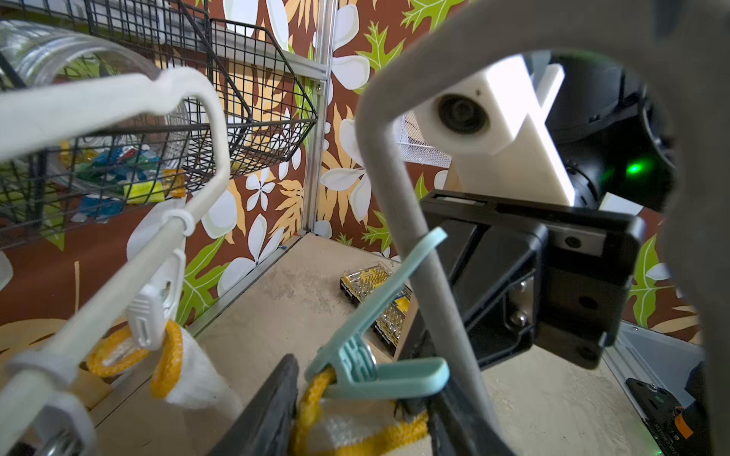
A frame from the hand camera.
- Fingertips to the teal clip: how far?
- 1.3 inches
